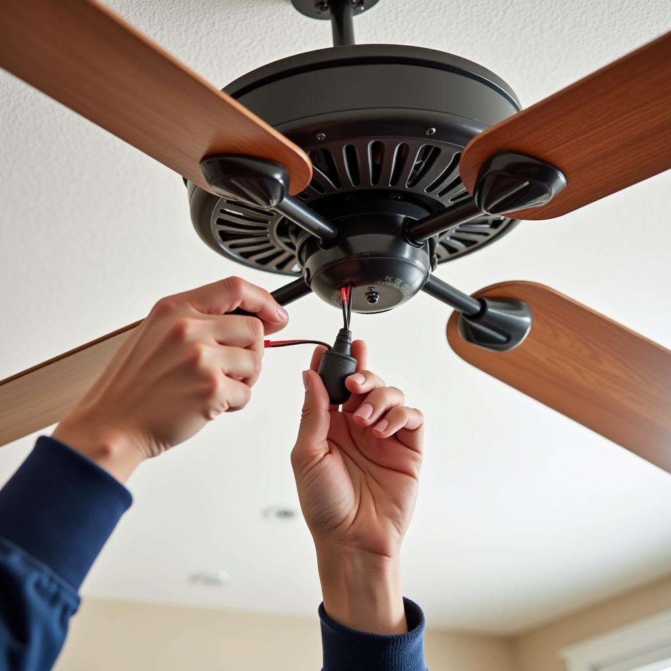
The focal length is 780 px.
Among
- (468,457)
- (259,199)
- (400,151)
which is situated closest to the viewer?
(259,199)

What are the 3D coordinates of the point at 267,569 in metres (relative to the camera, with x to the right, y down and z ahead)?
(-0.24, 0.81, 2.69)

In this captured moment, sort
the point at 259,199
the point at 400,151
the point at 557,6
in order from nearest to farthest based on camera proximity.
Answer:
the point at 259,199
the point at 400,151
the point at 557,6

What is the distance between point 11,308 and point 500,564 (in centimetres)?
195

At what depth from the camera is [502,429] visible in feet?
6.32

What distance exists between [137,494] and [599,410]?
5.08 feet

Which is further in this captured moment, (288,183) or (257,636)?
(257,636)

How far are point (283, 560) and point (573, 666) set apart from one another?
1367 mm

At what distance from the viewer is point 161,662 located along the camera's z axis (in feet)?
9.55

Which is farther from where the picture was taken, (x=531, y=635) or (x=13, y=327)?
(x=531, y=635)

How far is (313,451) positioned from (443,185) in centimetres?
28

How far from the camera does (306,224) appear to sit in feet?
2.03

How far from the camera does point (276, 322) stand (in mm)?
575

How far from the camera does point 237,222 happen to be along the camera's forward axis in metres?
0.71

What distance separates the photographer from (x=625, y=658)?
297 cm

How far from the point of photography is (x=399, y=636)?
755mm

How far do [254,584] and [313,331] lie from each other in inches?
63.0

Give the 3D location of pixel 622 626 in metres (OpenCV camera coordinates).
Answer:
(1.11, 1.12, 3.00)

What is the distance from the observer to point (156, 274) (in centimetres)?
134

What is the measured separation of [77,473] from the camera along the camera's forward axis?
42 cm

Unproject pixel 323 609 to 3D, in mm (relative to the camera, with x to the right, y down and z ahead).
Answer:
(-13, 287, 813)

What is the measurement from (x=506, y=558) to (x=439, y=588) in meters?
0.36

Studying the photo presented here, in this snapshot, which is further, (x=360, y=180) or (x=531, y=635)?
(x=531, y=635)
